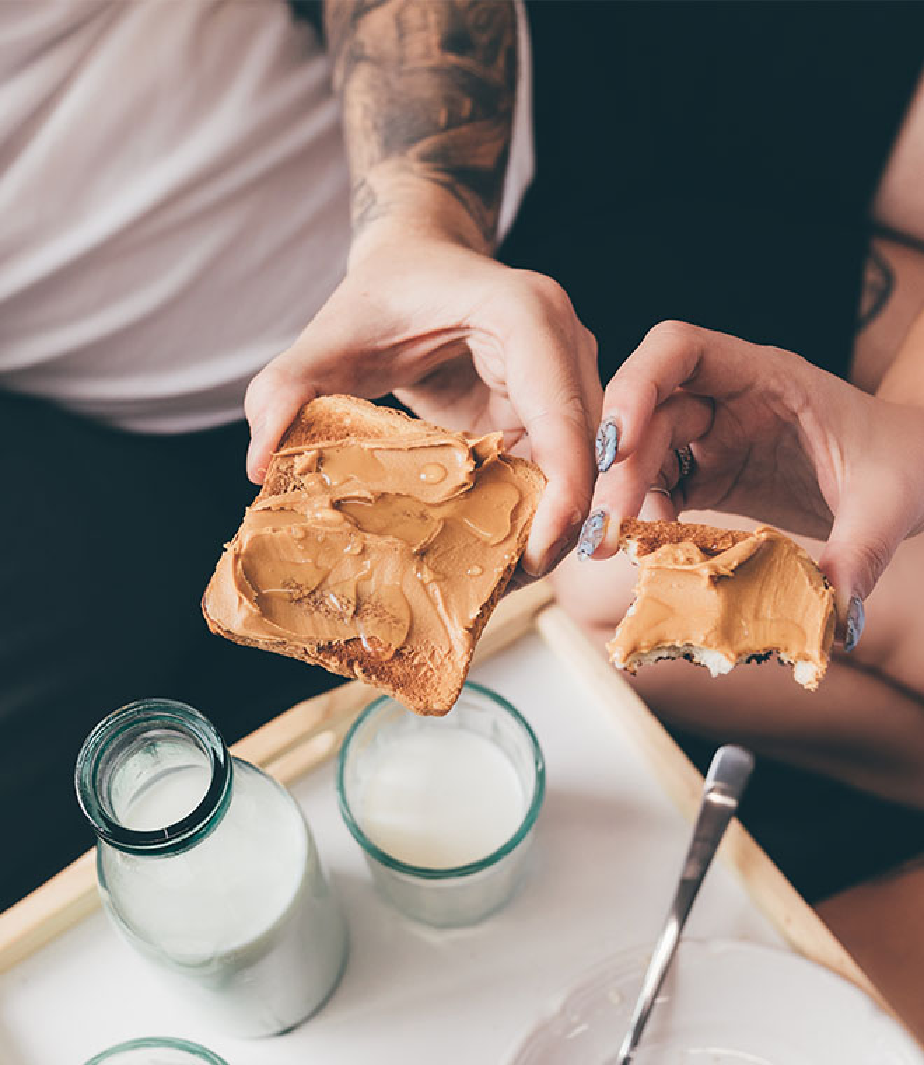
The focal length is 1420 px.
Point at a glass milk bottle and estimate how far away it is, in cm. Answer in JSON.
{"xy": [210, 868], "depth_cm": 48.9}
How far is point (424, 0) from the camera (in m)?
0.721
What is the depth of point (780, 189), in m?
0.681
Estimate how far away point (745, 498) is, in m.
0.631
